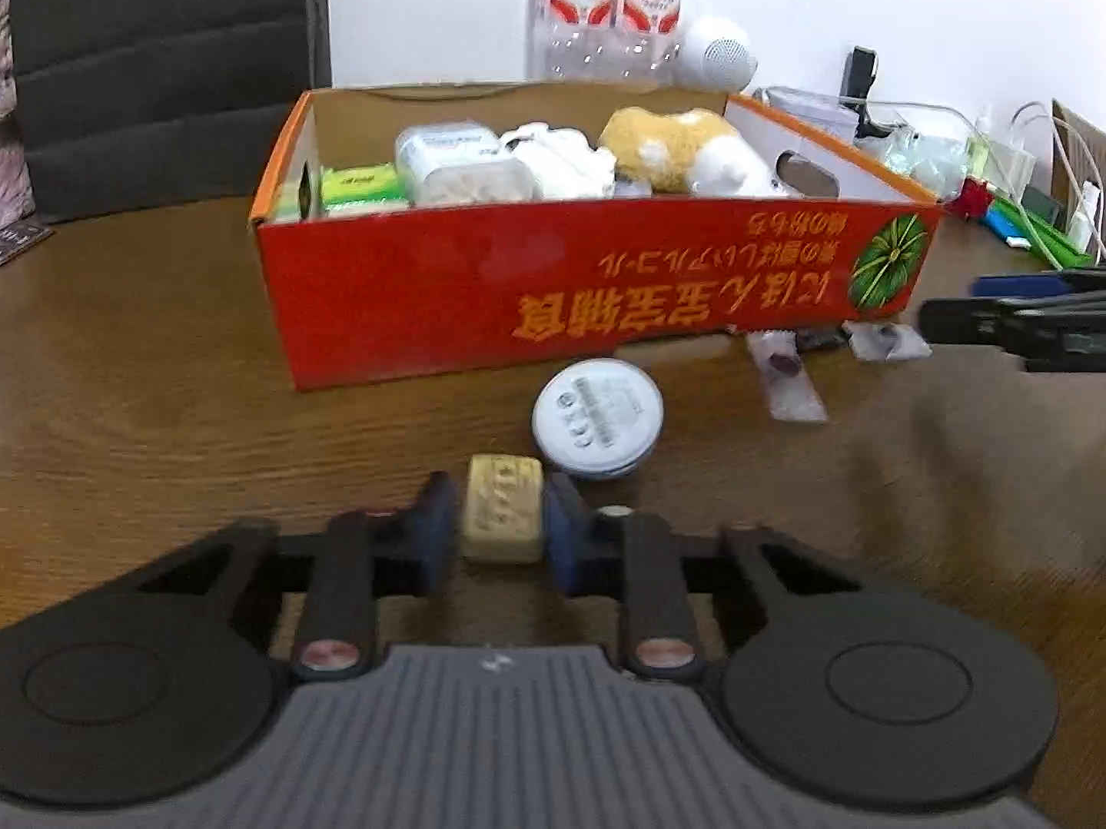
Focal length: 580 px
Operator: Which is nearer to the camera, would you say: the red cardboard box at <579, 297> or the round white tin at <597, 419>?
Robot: The round white tin.
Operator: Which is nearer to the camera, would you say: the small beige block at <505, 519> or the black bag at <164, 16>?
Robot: The small beige block.
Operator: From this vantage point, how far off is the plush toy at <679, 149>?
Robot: Approximately 35.2cm.
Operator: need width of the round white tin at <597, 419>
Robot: Approximately 4.1cm.
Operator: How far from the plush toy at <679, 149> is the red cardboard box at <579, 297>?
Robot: Approximately 20.1cm.
